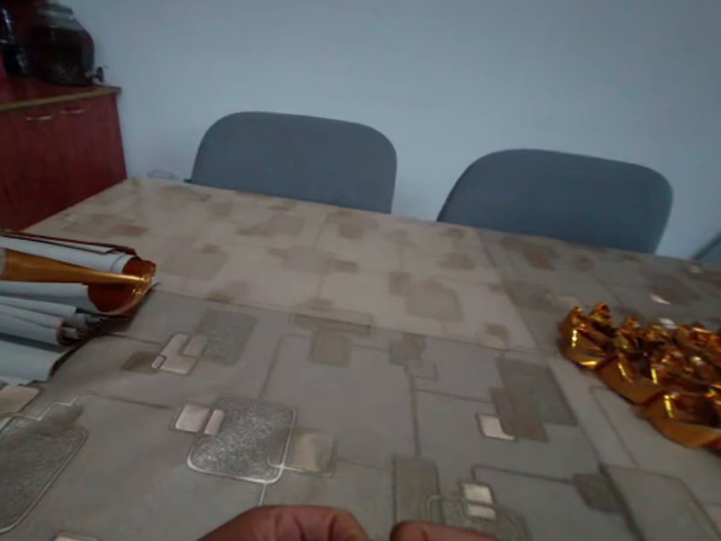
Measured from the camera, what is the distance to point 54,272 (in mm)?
364

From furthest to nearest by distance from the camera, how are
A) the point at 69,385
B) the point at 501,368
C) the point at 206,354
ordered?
1. the point at 501,368
2. the point at 206,354
3. the point at 69,385

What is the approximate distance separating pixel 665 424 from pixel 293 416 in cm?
32.2

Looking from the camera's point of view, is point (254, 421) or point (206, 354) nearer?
point (254, 421)

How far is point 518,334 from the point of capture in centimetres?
49.4

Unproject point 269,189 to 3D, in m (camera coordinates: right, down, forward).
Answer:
(-0.177, -0.207, 0.776)

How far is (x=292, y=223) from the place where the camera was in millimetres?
656

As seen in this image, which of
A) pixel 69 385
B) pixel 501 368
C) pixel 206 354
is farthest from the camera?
pixel 501 368

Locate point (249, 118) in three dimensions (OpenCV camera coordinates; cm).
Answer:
(-20.8, -37.6, 75.3)

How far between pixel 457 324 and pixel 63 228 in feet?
1.736

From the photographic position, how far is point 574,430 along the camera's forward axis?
376mm

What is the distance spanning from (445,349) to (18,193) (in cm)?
135.1

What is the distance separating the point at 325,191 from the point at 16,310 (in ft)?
1.997

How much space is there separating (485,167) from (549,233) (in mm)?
204

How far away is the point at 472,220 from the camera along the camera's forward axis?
83.6 cm

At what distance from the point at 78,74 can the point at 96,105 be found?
12.8 centimetres

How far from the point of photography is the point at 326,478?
27.6 centimetres

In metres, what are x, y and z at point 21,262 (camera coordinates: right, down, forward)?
(-0.340, -0.012, 0.367)

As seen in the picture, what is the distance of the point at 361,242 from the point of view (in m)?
0.643

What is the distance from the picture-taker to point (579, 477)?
332 mm

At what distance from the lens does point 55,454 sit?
0.241 m

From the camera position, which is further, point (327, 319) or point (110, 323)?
point (327, 319)
